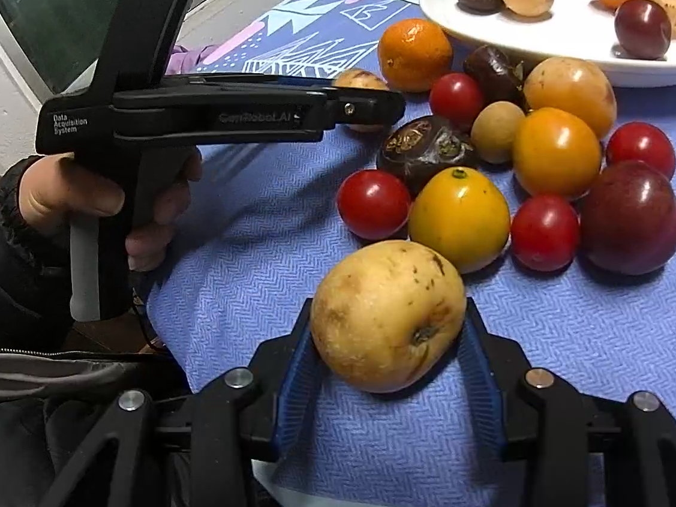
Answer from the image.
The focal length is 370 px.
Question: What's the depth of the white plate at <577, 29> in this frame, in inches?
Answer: The camera is 8.5 in from the white plate at <577, 29>.

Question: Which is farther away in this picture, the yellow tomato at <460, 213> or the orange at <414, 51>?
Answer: The orange lies farther out.

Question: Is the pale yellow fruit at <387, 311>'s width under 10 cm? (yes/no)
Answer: Yes

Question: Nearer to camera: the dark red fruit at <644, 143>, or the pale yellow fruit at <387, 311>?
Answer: The pale yellow fruit is nearer.

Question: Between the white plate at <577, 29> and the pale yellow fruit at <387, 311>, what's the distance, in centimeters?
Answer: Approximately 24.7 cm.

